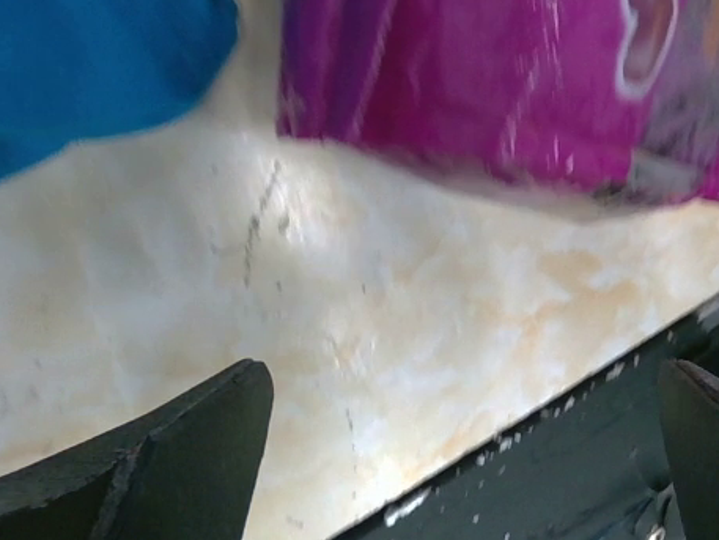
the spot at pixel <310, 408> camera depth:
19.6 cm
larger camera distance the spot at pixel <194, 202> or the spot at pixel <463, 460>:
the spot at pixel <463, 460>
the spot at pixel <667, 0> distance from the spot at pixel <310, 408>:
13.7 cm
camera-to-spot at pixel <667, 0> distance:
12.9 cm
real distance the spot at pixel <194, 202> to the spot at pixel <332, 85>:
6.6 cm
